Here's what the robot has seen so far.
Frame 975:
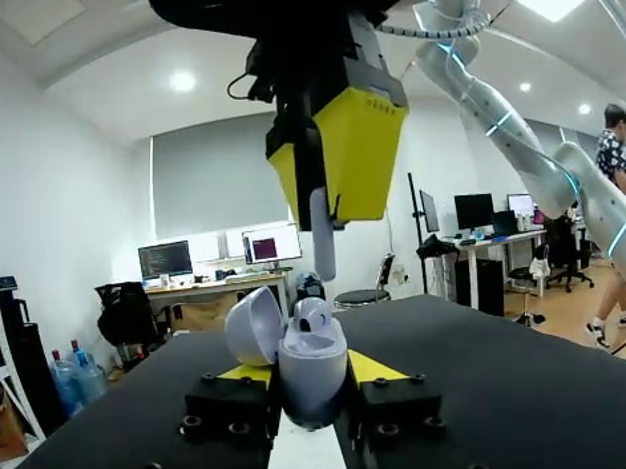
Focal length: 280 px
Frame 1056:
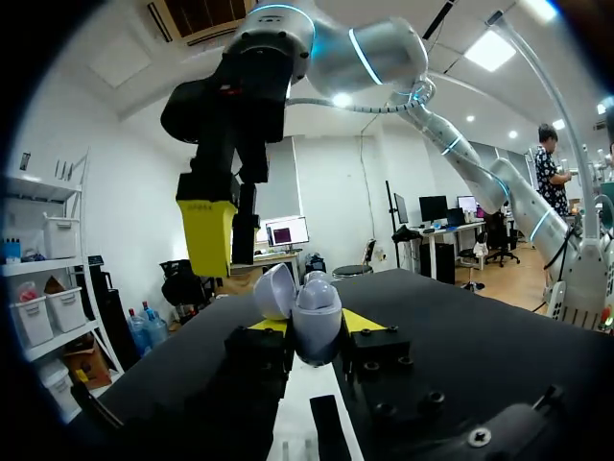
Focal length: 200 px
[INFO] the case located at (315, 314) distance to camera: 8.1 cm
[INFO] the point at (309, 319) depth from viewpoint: 8.1 cm
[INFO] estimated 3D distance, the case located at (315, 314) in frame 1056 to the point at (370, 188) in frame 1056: 310.1 cm
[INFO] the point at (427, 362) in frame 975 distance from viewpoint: 31.8 cm
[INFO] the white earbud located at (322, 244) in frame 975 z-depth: 9.2 cm
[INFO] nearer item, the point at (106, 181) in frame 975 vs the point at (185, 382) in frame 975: the point at (185, 382) in frame 975
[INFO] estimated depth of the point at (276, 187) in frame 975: 288.5 cm
